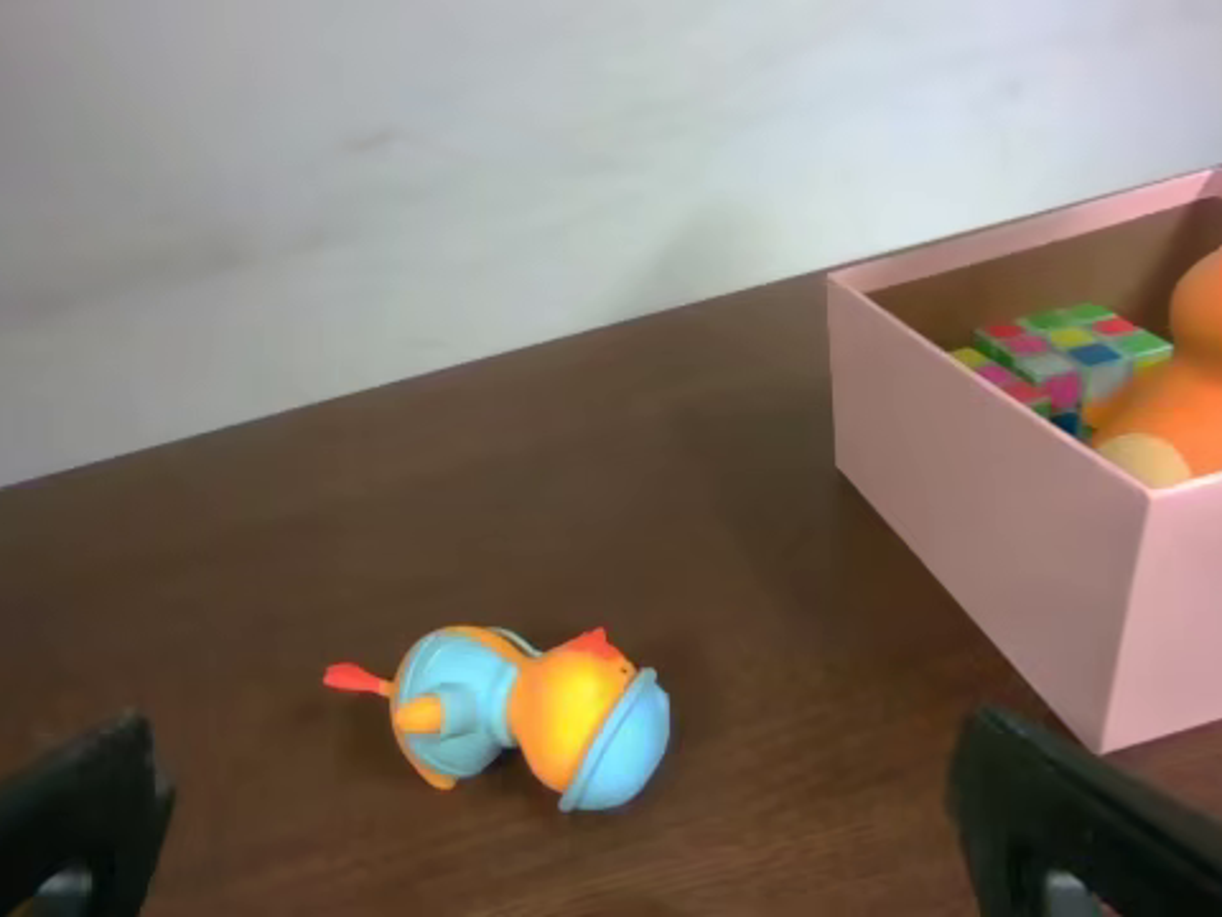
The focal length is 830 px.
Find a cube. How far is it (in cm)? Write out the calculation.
Location: (1047, 370)
Opposite edges: (1032, 355), (1077, 400)
Size in pixels = √((1077 - 1032)² + (400 - 355)²) = 64 px
Actual size ≈ 2.7 cm
Depth = focal length × actual size / size in pixels = 830 × 2.7 / 64 = 35.0 cm
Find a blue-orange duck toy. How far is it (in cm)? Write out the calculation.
Location: (487, 696)
Opposite edges: (392, 716), (667, 722)
Size in pixels = √((667 - 392)² + (722 - 716)²) = 275 px
Actual size ≈ 9.3 cm
Depth = focal length × actual size / size in pixels = 830 × 9.3 / 275 = 28.1 cm
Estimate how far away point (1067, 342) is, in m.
0.357
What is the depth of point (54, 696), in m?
0.398
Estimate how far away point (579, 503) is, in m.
0.440
